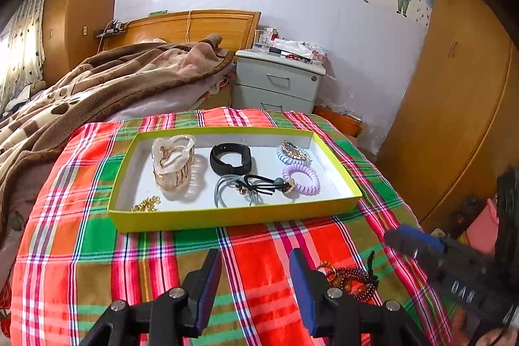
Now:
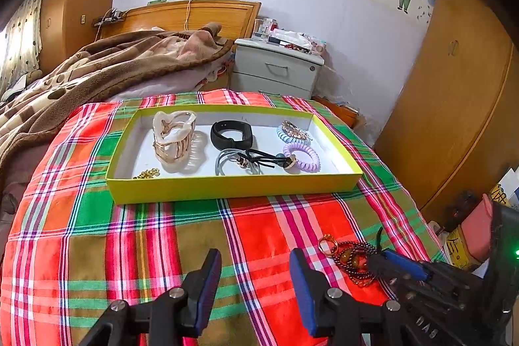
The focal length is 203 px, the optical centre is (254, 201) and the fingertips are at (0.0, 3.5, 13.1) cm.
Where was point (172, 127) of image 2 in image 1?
[172, 151]
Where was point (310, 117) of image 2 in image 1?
[310, 135]
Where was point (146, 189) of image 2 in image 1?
[148, 219]
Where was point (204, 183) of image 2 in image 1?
[203, 213]
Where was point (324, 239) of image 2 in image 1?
[321, 266]
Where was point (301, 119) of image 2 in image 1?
[301, 137]
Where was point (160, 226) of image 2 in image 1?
[162, 256]
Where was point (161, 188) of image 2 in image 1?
[162, 219]
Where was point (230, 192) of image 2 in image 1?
[229, 221]
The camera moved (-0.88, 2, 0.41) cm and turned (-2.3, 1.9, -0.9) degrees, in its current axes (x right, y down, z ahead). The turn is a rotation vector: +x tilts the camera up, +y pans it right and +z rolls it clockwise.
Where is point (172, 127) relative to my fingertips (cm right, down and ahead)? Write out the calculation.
In image 1: (172, 151)
Lens distortion: too large to triangulate
Estimated depth ~ 20.7 cm
Right of the camera ~ -9.3 cm
Down from the camera ~ -8.5 cm
Offset = (right, down, depth) - fingertips = (-9.3, -8.5, 20.7) - (0.0, 3.5, 13.1) = (-9.3, -12.0, 7.6) cm
If I closed now, would that point be between the fingertips? no
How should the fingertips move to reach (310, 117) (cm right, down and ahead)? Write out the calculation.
In image 1: (310, 135)
Lens distortion: too large to triangulate
Estimated depth ~ 31.1 cm
Right of the camera ~ 9.3 cm
Down from the camera ~ -14.0 cm
Offset = (right, down, depth) - fingertips = (9.3, -14.0, 31.1) - (0.0, 3.5, 13.1) = (9.3, -17.5, 18.0) cm
If I closed now, would that point be between the fingertips? no
